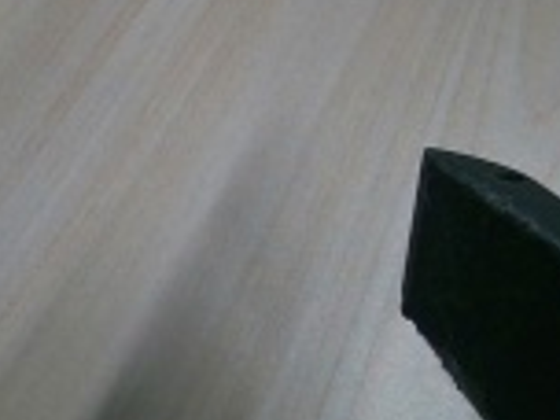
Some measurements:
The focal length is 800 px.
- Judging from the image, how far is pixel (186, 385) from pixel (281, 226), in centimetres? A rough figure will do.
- 3 centimetres or so.
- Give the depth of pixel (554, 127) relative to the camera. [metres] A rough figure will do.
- Around 0.18 metres.
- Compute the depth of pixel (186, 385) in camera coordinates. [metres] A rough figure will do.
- Somewhere near 0.14 metres.
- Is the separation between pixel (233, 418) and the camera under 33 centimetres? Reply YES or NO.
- YES.
